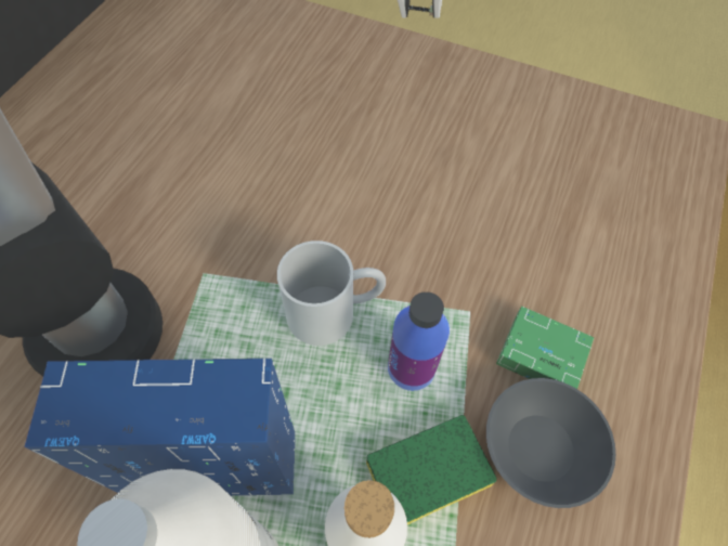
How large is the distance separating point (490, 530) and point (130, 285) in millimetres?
453

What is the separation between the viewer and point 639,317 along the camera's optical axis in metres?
0.66

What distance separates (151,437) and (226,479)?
12.6 centimetres

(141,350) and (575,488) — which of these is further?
(141,350)

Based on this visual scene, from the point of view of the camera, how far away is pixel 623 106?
0.84 meters

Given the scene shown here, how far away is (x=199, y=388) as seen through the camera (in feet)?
1.30

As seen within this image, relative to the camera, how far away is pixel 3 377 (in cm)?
60.9

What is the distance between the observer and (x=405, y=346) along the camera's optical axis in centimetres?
52.4

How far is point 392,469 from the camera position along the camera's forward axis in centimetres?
54.4

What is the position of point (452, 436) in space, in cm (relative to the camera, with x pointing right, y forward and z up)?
(8.7, 56.2, -16.1)

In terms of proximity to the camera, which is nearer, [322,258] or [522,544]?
[522,544]

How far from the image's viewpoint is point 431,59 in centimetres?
88.2

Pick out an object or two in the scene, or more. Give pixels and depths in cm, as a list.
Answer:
- mug [320,284]: 66.4 cm
- bottle [418,341]: 51.5 cm
- sponge [432,468]: 54.6 cm

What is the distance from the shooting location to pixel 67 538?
531 mm

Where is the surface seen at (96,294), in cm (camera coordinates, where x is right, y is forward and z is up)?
(-23.5, 50.0, -1.9)

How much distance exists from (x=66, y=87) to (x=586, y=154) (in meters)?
0.76

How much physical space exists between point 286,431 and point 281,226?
295 millimetres

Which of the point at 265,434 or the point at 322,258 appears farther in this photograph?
the point at 322,258
